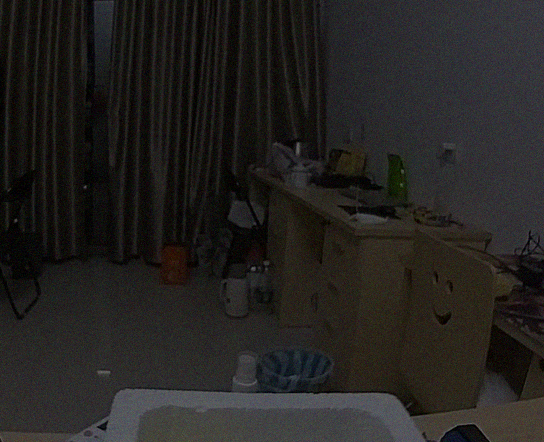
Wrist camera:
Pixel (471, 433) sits 0.1 m from the camera.
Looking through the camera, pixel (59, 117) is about 3.3 m away.
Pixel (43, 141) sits 3.3 m from the camera.
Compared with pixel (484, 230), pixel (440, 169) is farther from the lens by 0.3 m.
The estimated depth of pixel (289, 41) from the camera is 3.6 m.
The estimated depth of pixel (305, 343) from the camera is 2.5 m.
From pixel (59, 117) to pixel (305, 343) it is 2.2 m.
